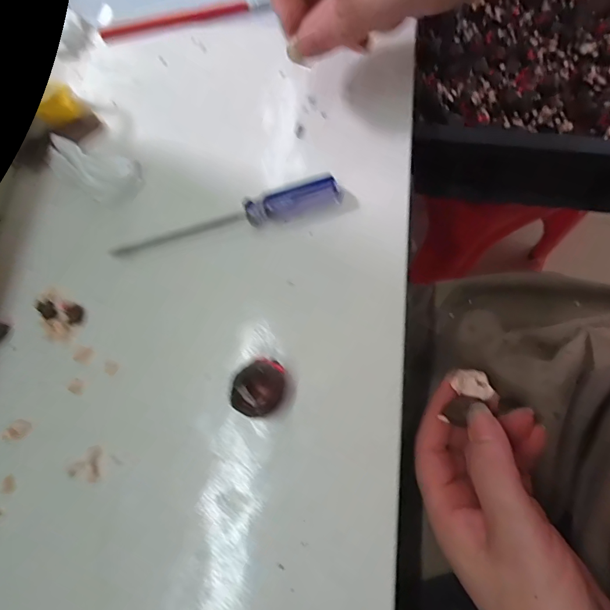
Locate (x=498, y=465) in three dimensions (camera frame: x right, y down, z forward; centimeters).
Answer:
(9.1, 7.6, 19.4)

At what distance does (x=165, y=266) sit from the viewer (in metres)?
0.227

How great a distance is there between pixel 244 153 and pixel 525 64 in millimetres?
542

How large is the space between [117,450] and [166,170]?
15.7 centimetres

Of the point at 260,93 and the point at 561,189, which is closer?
the point at 260,93

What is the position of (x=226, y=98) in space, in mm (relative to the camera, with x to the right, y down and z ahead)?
(-49, -129, 258)

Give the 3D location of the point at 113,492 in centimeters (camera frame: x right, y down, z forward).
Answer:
(-9.0, 8.8, 19.2)

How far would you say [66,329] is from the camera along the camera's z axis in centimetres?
21.8

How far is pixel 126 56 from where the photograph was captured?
0.890 ft

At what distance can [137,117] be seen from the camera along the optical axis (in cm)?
25.8

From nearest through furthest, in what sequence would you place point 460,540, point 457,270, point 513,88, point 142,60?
1. point 460,540
2. point 142,60
3. point 513,88
4. point 457,270

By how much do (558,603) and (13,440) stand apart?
0.259 meters

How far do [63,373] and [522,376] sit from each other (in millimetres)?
279

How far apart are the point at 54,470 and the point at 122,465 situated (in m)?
0.034

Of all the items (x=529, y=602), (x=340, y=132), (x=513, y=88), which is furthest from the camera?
(x=513, y=88)

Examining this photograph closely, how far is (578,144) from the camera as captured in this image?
433mm

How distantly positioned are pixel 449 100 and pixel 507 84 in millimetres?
89

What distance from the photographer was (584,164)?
1.471ft

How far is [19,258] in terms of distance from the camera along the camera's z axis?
23.3 centimetres

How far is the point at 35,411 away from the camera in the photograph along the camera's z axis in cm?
20.9

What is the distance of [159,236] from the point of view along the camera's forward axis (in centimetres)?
22.9

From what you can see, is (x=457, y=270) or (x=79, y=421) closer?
(x=79, y=421)

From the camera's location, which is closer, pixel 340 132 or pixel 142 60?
pixel 340 132
